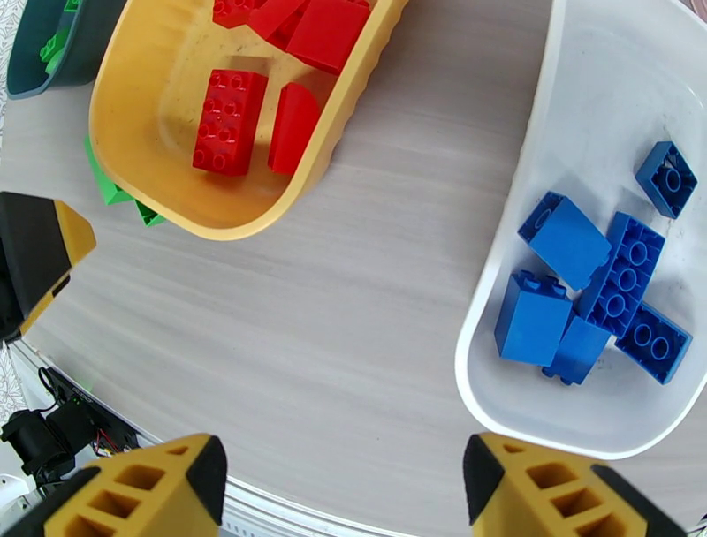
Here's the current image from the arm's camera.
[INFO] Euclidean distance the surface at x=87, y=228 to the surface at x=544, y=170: 0.252 meters
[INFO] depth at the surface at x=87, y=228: 0.164 meters
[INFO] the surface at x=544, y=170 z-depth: 0.176 meters
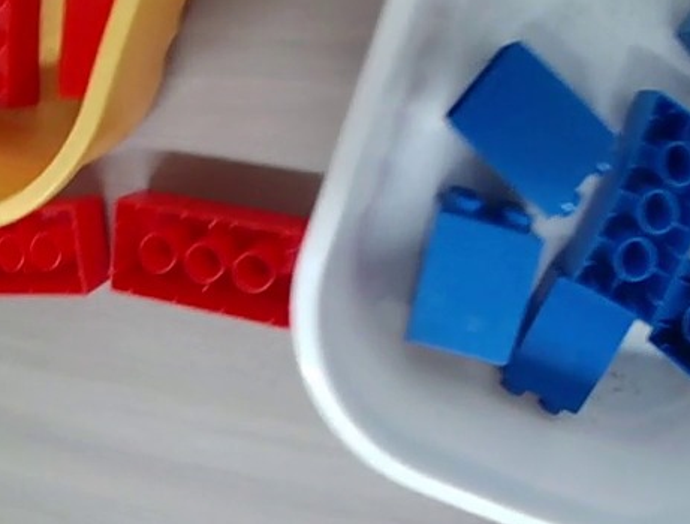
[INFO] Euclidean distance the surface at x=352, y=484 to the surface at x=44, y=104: 0.183 meters
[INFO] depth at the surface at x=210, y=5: 0.195 meters
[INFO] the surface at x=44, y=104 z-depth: 0.205 meters
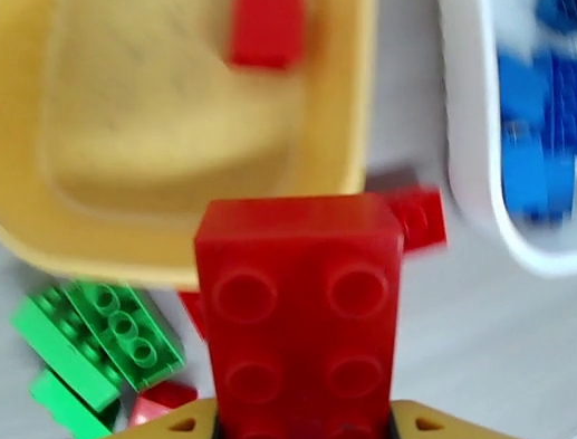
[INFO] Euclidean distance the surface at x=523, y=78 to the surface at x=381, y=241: 0.212 meters
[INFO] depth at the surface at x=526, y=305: 0.282 meters
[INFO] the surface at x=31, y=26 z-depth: 0.189 meters
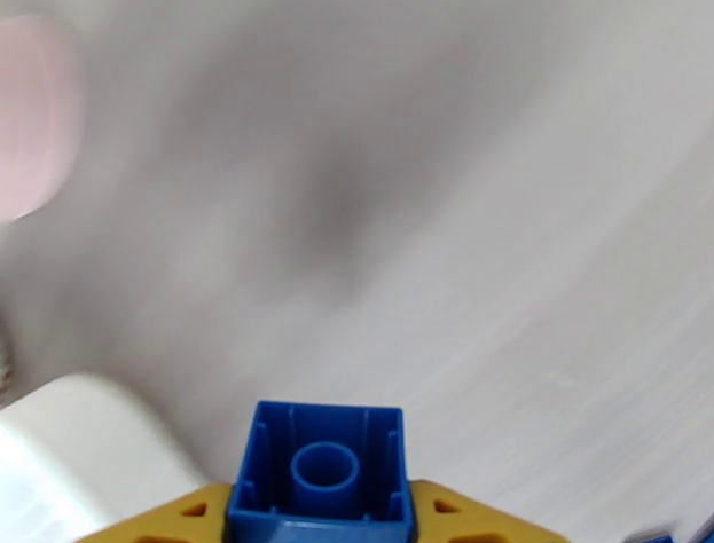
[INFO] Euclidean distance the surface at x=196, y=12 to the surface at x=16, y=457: 0.162 meters
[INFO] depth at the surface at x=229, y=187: 0.155 meters
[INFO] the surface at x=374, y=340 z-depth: 0.162 meters
